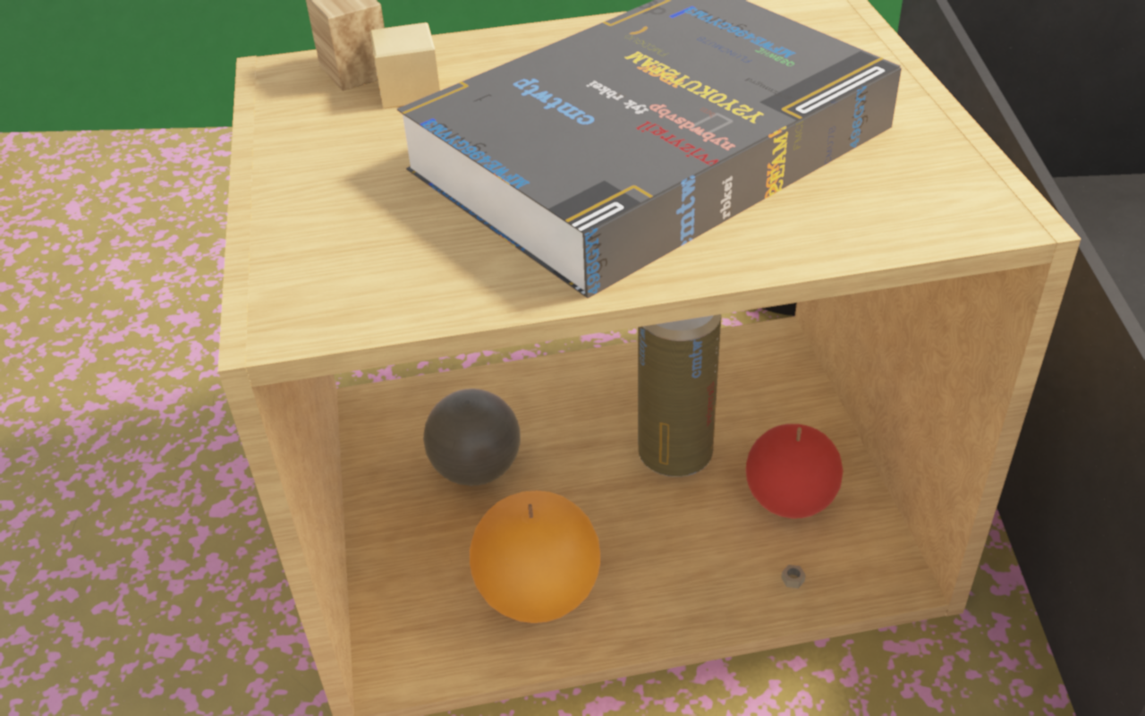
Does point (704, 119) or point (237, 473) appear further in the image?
point (237, 473)

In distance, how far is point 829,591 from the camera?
0.722m

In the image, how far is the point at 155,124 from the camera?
2611mm

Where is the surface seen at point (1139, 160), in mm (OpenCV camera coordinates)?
(524, -182, 1059)

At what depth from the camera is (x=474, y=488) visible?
2.620 feet

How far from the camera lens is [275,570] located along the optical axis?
0.766m

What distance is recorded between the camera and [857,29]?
2.268 ft

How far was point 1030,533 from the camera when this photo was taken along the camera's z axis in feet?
2.373

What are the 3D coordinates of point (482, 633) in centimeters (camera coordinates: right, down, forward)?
(-5.6, 17.0, 70.9)

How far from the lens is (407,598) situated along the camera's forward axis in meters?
0.731

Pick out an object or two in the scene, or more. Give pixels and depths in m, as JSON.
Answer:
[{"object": "can", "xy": [677, 394], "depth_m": 0.740}]

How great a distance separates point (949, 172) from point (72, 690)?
59.2cm

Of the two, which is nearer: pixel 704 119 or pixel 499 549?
pixel 704 119

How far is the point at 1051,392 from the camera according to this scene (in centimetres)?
68.1

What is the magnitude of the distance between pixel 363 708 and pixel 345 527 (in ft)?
0.463

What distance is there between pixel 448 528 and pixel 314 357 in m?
0.308

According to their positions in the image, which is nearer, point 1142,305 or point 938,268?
point 938,268

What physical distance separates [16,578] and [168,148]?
0.549 m
